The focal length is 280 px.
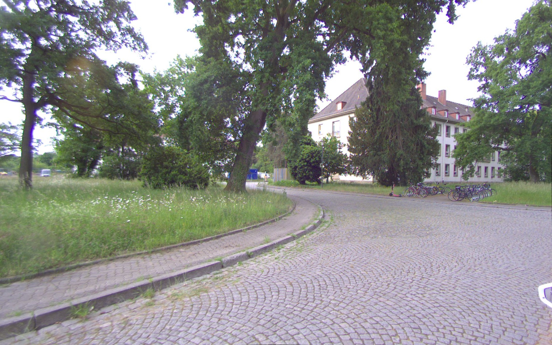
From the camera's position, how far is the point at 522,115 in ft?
119

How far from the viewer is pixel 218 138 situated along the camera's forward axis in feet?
67.1

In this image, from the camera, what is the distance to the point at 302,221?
9182 mm

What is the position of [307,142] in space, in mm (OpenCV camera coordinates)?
(3941, -4086, 37633)

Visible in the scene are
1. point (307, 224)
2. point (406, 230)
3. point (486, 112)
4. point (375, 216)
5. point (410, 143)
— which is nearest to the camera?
point (406, 230)

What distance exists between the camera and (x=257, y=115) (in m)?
17.7

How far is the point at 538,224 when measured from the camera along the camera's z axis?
8943 mm

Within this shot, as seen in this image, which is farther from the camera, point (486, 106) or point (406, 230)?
point (486, 106)

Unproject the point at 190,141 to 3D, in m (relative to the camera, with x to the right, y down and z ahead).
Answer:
(-5.69, -2.03, 18.29)

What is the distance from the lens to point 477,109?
1358 inches

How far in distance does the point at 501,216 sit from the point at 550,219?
1.47 metres

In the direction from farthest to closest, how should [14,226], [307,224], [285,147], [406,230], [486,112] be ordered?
[486,112] > [285,147] > [307,224] > [406,230] > [14,226]

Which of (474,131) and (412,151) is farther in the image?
(474,131)

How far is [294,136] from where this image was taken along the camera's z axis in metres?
12.3

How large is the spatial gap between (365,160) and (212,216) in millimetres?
24909

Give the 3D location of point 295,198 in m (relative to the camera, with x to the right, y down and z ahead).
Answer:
(1.05, 1.41, 17.23)

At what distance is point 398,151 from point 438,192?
5148 mm

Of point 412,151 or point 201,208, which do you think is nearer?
point 201,208

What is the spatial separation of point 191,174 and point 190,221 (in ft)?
53.1

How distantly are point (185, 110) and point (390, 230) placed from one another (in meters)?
11.3

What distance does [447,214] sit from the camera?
1129 centimetres

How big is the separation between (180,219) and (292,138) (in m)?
6.90

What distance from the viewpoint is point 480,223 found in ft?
29.7
